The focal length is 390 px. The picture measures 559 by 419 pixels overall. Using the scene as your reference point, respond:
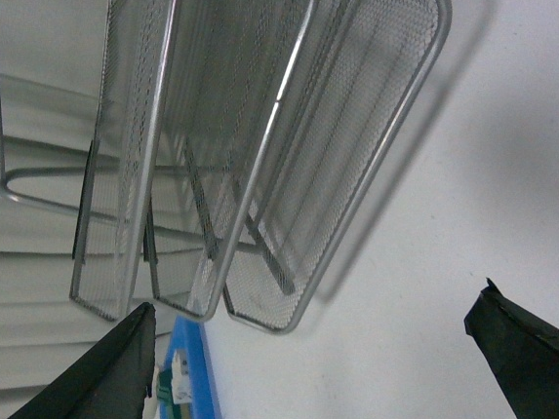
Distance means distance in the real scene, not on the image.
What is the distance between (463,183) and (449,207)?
1.5 centimetres

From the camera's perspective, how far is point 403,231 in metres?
0.246

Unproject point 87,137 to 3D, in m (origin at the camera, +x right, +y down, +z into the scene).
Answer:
(-0.249, -0.093, 0.494)

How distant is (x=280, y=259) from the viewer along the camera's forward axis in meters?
0.379

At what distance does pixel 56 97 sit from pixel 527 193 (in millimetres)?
488

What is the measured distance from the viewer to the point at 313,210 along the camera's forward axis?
0.341 m

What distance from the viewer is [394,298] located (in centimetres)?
24.7

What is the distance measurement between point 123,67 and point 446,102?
0.388 metres

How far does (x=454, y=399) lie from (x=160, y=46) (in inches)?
8.75

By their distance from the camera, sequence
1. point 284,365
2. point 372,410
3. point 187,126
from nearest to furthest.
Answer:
point 372,410
point 284,365
point 187,126

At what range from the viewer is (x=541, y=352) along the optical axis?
0.079m

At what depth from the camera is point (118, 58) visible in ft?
1.502

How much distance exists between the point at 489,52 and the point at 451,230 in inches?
3.75

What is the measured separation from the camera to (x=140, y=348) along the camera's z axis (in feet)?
0.286

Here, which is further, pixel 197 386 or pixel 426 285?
pixel 197 386

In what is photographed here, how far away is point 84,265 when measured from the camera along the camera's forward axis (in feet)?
0.998

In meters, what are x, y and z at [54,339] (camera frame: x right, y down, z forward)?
(-0.394, 0.228, 0.657)

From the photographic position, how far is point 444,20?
0.175 metres

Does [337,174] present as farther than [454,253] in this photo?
Yes

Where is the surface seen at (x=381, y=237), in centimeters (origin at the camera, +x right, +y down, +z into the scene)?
(6.9, 1.9, 26.3)

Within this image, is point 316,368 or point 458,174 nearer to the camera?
point 458,174

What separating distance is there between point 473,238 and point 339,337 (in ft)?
0.445

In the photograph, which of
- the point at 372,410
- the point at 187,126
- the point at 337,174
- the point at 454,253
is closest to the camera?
the point at 454,253
